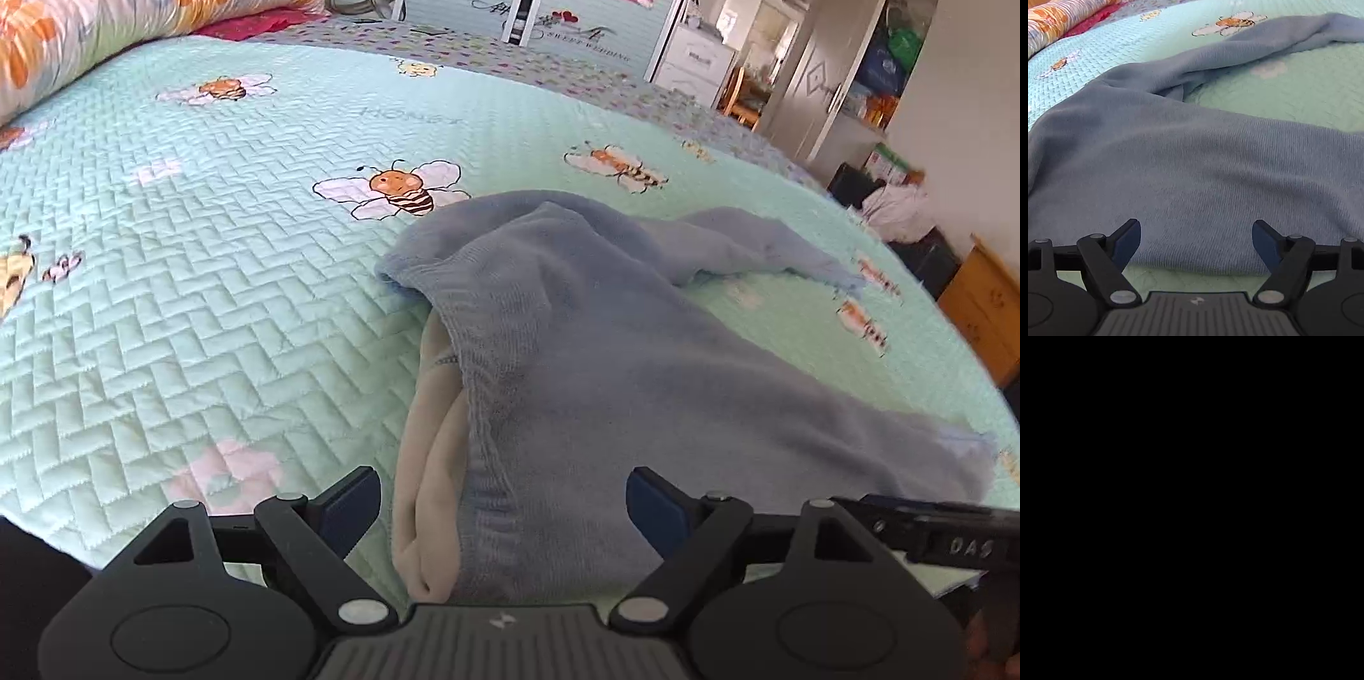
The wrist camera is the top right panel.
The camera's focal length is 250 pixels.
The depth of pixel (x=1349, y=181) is 15.9 cm.
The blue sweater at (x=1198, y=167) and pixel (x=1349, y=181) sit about 12.4 cm from each other.
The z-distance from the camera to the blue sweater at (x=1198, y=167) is 21.5 cm.
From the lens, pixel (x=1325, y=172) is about 16.8 cm away.
